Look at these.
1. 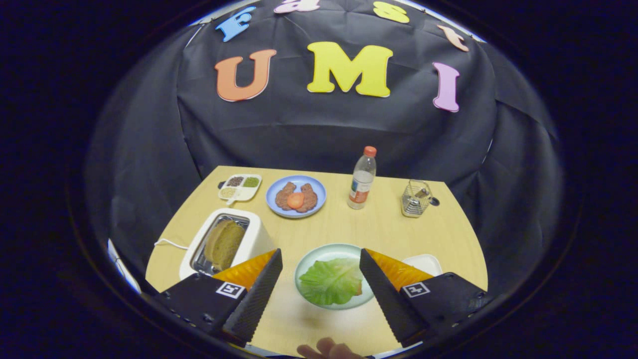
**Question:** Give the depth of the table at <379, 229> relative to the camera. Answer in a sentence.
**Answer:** The depth of the table at <379, 229> is 448 millimetres.

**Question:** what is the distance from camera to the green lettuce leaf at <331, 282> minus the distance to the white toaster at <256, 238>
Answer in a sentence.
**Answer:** The depth offset of the green lettuce leaf at <331, 282> relative to the white toaster at <256, 238> is 44 millimetres.

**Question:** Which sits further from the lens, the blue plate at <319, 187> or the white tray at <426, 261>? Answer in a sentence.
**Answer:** Checking the white tray at <426, 261> against the blue plate at <319, 187>, the farther from the camera turns out to be the blue plate.

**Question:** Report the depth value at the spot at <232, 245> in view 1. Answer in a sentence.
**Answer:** Relative to the camera, the spot at <232, 245> in view 1 sits at a depth of 198 millimetres.

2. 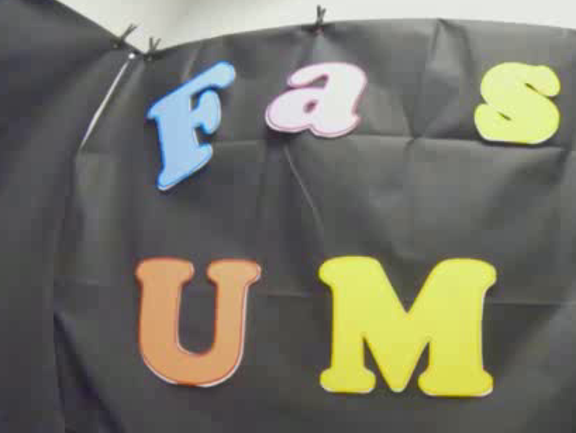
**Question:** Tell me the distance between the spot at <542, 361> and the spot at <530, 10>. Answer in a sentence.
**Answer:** Between the spot at <542, 361> and the spot at <530, 10>, the distance is 1007 millimetres.

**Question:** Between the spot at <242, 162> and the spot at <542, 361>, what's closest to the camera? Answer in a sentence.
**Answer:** Looking at the spot at <242, 162> and the spot at <542, 361>, what sits nearer the lens is the spot at <542, 361>.

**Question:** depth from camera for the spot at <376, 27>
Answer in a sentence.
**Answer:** The spot at <376, 27> lies at roughly 1085 millimetres from the camera.

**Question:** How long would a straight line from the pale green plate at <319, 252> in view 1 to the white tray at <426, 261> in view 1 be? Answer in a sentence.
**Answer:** The segment joining the pale green plate at <319, 252> in view 1 and the white tray at <426, 261> in view 1 has a length of 306 millimetres.

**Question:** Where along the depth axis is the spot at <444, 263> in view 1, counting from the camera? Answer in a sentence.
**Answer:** The distance from the camera to the spot at <444, 263> in view 1 is 303 millimetres.

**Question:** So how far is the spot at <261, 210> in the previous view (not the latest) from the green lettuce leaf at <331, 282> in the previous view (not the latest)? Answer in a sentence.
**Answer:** The distance from the spot at <261, 210> in the previous view (not the latest) to the green lettuce leaf at <331, 282> in the previous view (not the latest) is 335 millimetres.

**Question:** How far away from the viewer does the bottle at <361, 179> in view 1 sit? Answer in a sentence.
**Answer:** The camera is separated from the bottle at <361, 179> in view 1 by 444 millimetres.

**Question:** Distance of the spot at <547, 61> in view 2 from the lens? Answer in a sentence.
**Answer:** Looking through the camera, the spot at <547, 61> in view 2 is about 912 millimetres away.

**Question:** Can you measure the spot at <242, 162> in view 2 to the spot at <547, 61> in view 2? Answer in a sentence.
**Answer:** The spot at <547, 61> in view 2 lies at a distance from the spot at <242, 162> in view 2 of about 753 millimetres.

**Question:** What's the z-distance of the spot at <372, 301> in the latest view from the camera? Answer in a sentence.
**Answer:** The camera sees the spot at <372, 301> in the latest view at a depth of 875 millimetres.

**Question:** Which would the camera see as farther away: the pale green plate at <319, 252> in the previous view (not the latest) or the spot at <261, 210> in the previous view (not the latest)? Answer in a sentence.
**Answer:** Given the pale green plate at <319, 252> in the previous view (not the latest) and the spot at <261, 210> in the previous view (not the latest), the farther one from the lens is the spot at <261, 210> in the previous view (not the latest).

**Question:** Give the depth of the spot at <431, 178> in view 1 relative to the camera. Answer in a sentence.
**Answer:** Relative to the camera, the spot at <431, 178> in view 1 sits at a depth of 801 millimetres.

